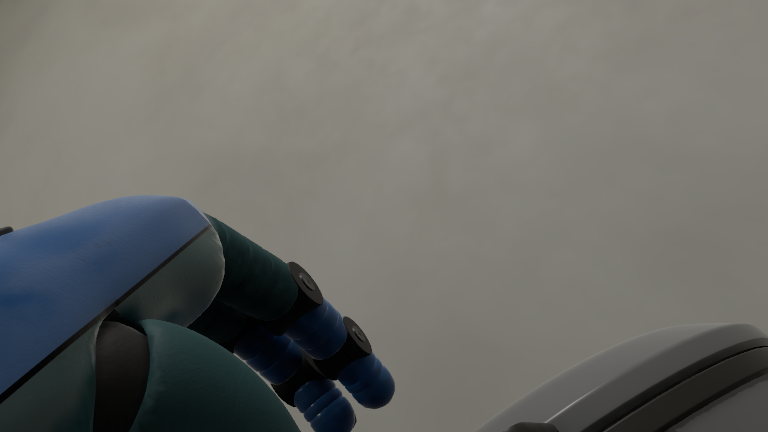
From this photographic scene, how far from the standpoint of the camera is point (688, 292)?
18.85 inches

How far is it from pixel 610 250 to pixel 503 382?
0.151 metres

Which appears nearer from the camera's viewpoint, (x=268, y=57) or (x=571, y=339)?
(x=571, y=339)

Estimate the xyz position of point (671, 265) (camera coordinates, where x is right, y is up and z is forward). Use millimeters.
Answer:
(242, -42, 494)

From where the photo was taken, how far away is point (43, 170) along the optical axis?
3.546 feet

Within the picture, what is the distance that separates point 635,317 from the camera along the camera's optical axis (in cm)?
49.0

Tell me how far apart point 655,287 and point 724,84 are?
0.671 ft

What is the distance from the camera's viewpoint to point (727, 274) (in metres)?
0.471

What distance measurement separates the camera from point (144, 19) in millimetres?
1147

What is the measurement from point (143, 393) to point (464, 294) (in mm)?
509

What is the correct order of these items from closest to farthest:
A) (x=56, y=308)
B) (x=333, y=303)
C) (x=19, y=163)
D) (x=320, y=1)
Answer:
(x=56, y=308), (x=333, y=303), (x=320, y=1), (x=19, y=163)

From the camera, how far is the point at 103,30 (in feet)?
3.981

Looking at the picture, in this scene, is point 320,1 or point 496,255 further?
point 320,1

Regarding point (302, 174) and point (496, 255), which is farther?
point (302, 174)

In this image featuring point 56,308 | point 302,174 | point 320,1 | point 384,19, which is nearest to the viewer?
point 56,308

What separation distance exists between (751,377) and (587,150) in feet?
1.325

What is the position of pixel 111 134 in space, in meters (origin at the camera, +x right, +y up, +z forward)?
(-0.473, 0.141, 1.020)

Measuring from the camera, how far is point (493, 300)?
0.556 m

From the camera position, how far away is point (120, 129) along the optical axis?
1013 mm

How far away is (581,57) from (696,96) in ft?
0.415

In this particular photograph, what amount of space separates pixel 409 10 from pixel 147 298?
0.756 meters

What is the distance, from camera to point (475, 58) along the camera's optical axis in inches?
27.41

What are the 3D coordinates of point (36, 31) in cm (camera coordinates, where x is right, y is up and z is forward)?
(-81.9, 43.5, 138.5)
